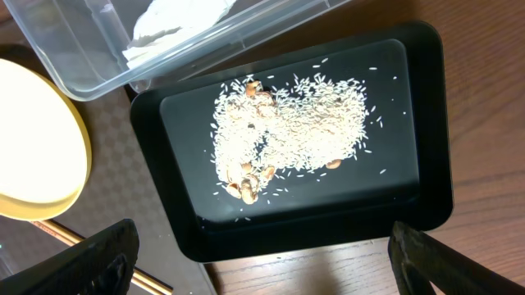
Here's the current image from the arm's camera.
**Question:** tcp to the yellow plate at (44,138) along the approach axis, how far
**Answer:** Looks like 20.8 centimeters.

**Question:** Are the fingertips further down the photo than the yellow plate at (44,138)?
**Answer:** Yes.

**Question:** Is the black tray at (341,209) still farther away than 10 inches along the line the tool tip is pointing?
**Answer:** No.

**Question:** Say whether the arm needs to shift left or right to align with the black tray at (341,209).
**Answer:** Looks like right.

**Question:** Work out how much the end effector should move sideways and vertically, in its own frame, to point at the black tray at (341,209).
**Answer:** Move 8.9 centimeters right and 11.4 centimeters down.

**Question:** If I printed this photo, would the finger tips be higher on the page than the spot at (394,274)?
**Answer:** Yes.

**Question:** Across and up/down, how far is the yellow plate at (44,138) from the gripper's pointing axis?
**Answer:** It's 25.1 centimeters left and 4.8 centimeters down.

